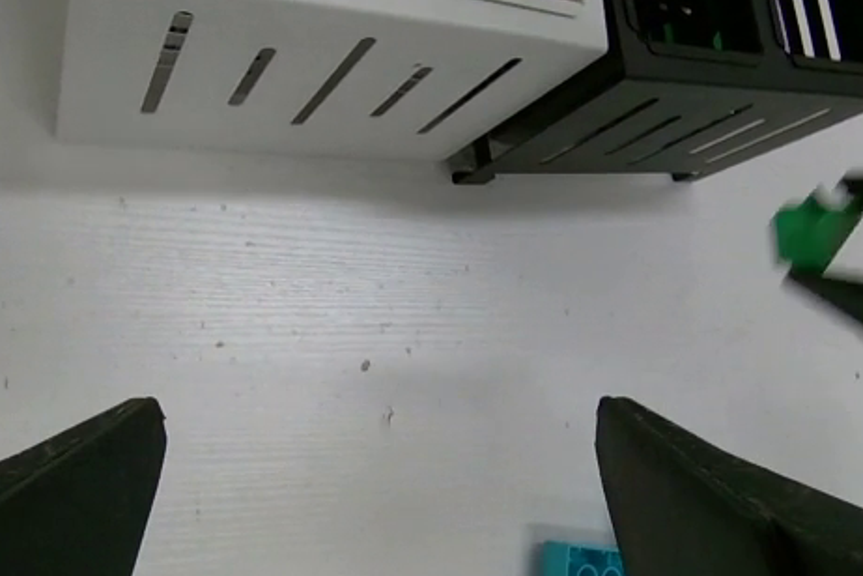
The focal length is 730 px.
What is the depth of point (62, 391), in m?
0.29
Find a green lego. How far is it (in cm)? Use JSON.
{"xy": [811, 230], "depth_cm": 23.8}
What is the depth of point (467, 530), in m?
0.37
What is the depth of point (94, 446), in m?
0.12
